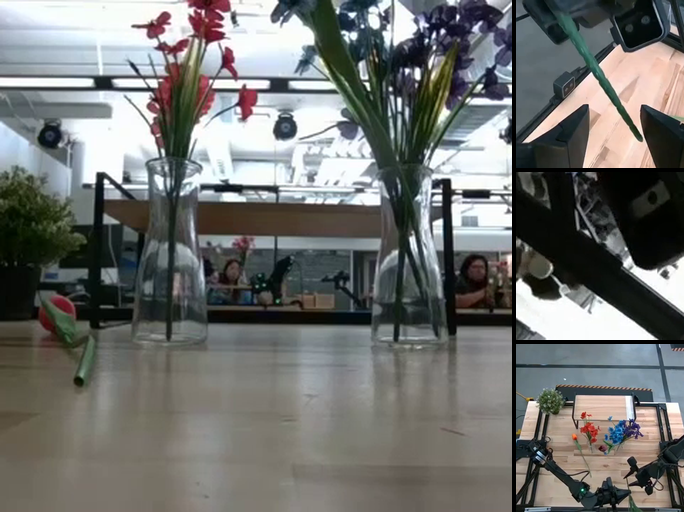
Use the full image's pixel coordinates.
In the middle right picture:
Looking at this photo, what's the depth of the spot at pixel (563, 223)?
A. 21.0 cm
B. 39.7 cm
B
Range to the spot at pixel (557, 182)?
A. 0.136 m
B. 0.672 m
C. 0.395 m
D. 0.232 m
C
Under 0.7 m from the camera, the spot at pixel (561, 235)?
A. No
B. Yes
B
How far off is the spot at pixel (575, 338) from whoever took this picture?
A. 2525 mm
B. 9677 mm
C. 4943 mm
C
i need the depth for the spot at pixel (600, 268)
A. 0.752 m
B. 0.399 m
B
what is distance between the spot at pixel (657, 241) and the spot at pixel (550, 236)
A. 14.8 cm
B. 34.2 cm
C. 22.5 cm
C
